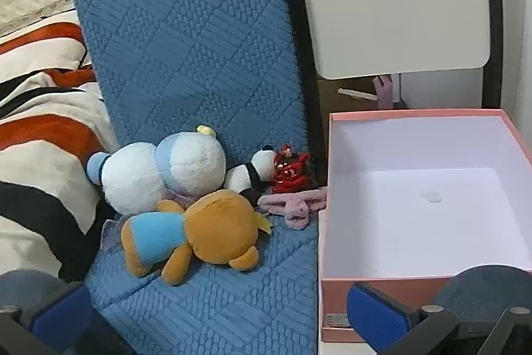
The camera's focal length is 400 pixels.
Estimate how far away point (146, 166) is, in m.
0.616
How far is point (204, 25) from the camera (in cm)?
52.8
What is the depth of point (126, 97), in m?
0.609
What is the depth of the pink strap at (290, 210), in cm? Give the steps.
True span ≈ 8.6 cm
Opposite edges: (269, 214), (326, 206)
Span in the image = sqrt((326 - 269)^2 + (214 - 206)^2) = 58 px
Depth = focal length * true span / span in the image = 400 * 8.6 / 58 = 59.3 cm
